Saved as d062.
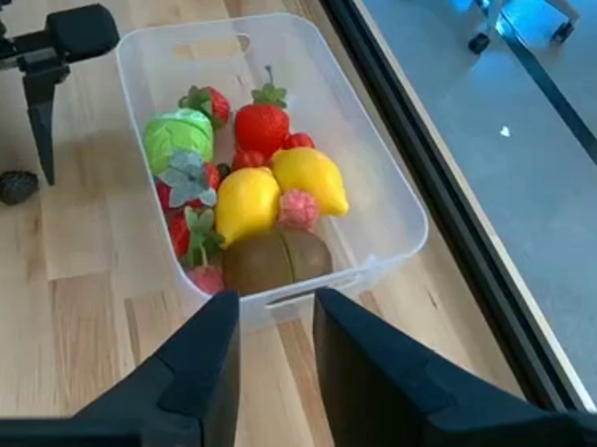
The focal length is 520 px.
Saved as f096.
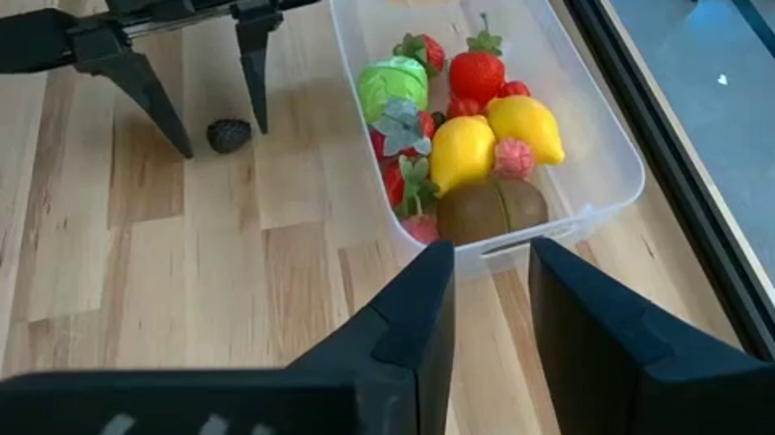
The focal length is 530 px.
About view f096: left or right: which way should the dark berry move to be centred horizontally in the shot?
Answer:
Right
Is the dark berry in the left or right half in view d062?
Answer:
Left
